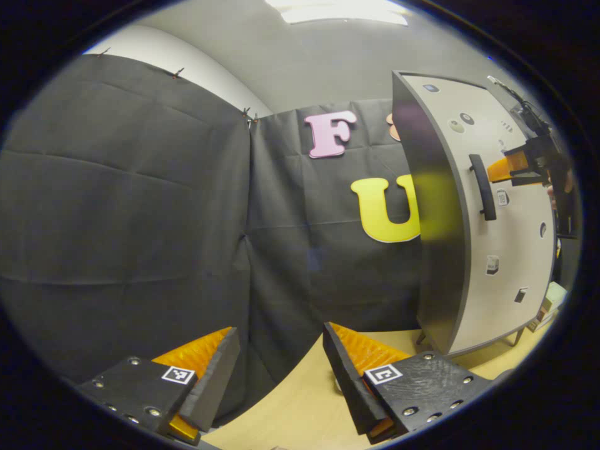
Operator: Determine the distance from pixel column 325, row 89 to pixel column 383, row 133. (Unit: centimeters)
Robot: 187.3 centimeters
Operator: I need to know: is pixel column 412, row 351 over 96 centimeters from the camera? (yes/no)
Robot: no
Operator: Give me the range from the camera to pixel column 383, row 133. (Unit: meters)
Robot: 0.916 meters
